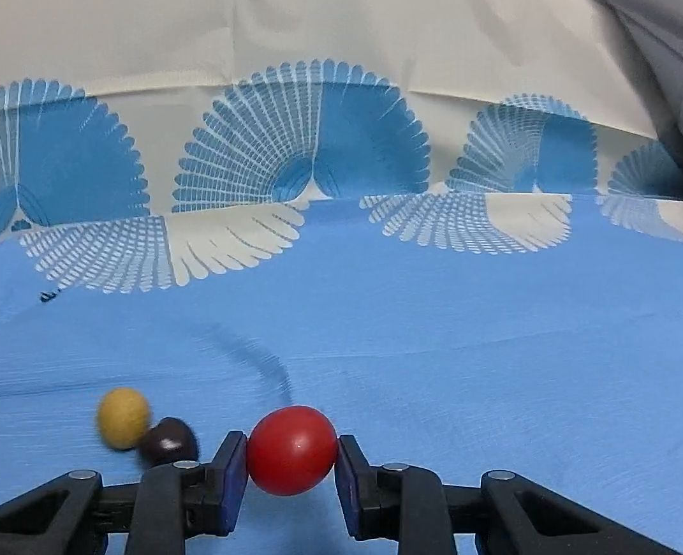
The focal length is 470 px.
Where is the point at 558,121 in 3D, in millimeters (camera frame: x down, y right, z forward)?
(-209, 287, 560)

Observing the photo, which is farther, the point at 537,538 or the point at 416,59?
the point at 416,59

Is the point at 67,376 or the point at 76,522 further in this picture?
the point at 67,376

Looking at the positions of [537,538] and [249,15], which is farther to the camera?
[249,15]

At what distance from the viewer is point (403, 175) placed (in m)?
0.508

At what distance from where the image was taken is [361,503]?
0.093 m

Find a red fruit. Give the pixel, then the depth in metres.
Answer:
[293, 449], 0.127 metres

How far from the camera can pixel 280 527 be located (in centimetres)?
16.5

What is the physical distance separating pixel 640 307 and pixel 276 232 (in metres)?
0.313

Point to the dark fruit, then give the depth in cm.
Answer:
(169,439), 18.3 cm

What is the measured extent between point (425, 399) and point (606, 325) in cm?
16.9

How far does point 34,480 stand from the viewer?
169 millimetres

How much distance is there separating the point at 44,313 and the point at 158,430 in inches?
6.67

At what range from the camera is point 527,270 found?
378 mm

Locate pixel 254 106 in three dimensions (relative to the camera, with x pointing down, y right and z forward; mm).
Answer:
(-169, -82, 445)

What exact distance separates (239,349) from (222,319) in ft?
0.122

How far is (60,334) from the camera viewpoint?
0.879 ft

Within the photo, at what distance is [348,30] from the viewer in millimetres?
453

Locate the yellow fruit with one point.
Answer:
[122, 414]

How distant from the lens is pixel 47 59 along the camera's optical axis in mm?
364
